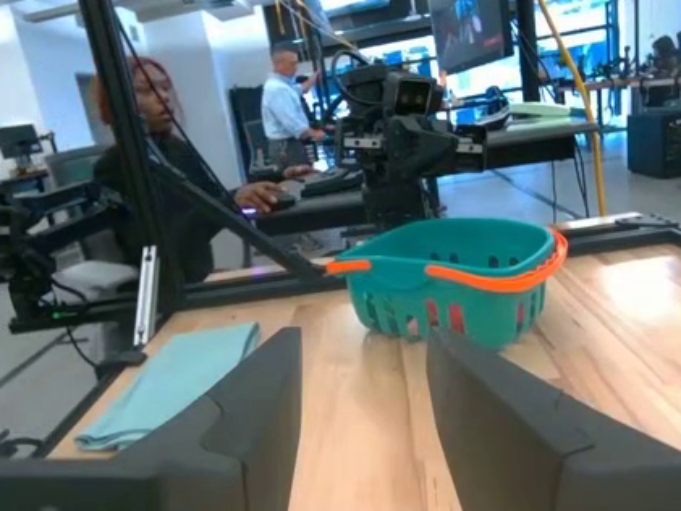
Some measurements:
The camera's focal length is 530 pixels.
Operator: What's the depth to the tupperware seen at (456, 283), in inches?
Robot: 19.4 inches.
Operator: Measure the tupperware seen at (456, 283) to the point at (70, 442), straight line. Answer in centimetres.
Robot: 39.5 centimetres.
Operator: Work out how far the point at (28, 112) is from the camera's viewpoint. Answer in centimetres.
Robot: 502.2 centimetres.
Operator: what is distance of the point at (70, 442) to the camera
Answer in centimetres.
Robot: 48.6 centimetres.
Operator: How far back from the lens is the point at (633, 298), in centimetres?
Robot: 58.6 centimetres.
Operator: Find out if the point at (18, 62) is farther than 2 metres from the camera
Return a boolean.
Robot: True
